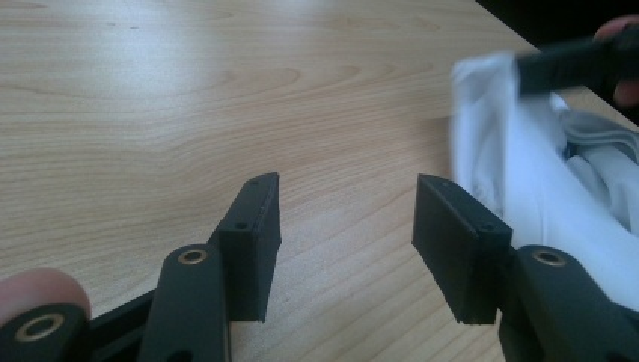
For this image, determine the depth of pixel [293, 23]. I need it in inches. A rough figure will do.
Roughly 9 inches
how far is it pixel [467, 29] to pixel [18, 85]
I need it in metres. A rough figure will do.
Roughly 0.39 metres
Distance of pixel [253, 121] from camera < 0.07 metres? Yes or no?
No
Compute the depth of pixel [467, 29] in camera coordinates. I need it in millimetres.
Roughly 366 millimetres
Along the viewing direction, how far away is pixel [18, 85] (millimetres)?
Roughly 127 millimetres
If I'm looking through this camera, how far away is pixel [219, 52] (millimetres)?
Roughly 185 millimetres
